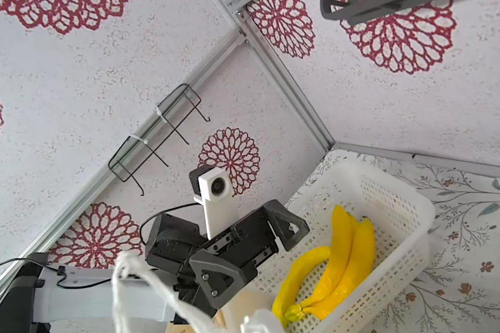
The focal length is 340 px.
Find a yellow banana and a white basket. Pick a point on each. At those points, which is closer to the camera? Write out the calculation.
Yellow banana: at (364, 243), depth ~ 55.5 cm
White basket: at (353, 184), depth ~ 65.7 cm
Depths: 55.5 < 65.7
Closer to the camera: yellow banana
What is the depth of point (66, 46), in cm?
68.2
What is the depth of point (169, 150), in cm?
81.4
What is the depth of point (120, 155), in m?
0.746
